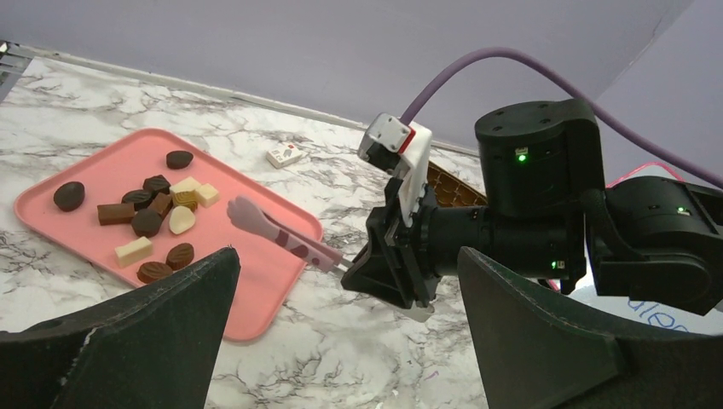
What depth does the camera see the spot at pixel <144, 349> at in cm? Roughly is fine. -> 8 cm
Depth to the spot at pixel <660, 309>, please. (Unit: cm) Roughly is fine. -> 60 cm
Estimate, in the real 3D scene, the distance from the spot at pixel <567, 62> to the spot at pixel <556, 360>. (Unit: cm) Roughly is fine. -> 94 cm
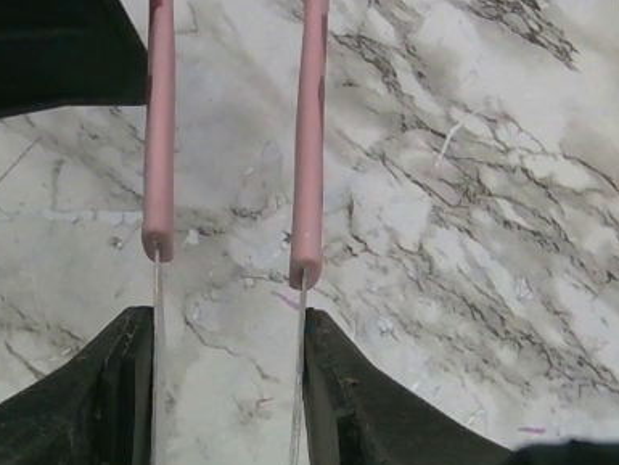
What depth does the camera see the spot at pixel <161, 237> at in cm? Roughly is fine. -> 15 cm
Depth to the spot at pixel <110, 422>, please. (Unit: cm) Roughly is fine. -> 9 cm
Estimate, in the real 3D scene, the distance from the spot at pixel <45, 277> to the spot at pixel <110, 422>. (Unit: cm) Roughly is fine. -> 26 cm
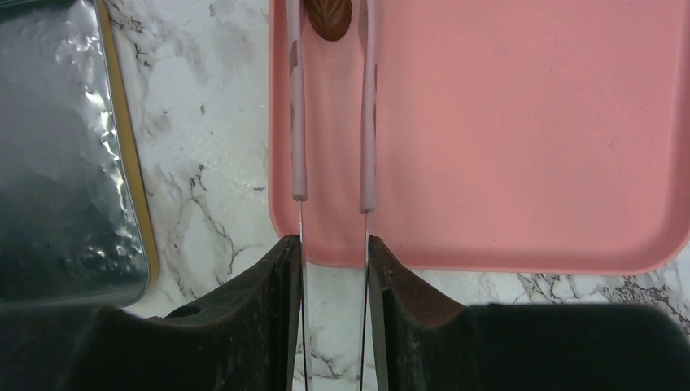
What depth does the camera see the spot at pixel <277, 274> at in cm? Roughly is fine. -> 10 cm
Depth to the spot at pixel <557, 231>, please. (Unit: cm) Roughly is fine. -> 19 cm
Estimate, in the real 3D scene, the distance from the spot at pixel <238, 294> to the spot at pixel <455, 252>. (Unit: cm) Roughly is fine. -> 14 cm
